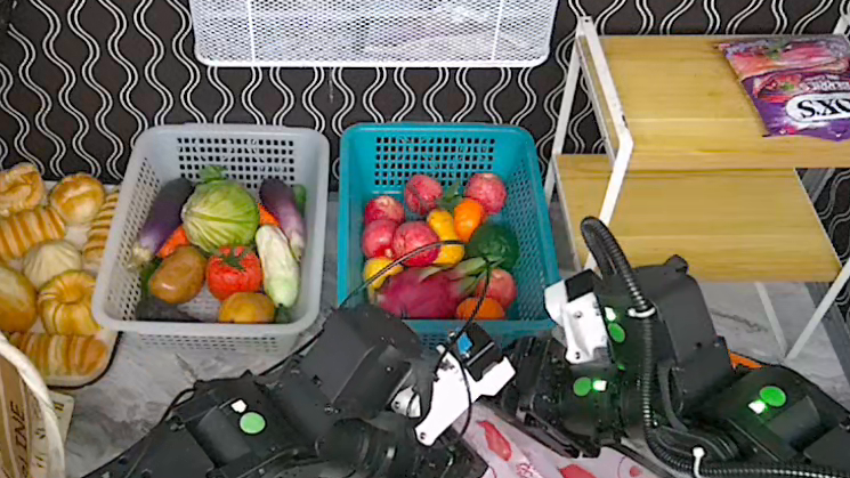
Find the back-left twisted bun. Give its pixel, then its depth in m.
(13, 188), 1.185 m
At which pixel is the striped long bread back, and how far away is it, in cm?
(3, 239), 113.1 cm
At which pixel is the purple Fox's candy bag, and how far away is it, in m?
(807, 86), 0.820 m
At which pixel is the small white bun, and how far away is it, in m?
(43, 260), 1.097 m
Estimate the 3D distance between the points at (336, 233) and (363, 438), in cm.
48.0
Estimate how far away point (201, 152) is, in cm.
119.3
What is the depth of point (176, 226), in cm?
111.8
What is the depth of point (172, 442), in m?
0.512
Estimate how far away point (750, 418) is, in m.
0.526
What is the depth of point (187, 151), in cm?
118.6
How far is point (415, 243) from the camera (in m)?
1.067
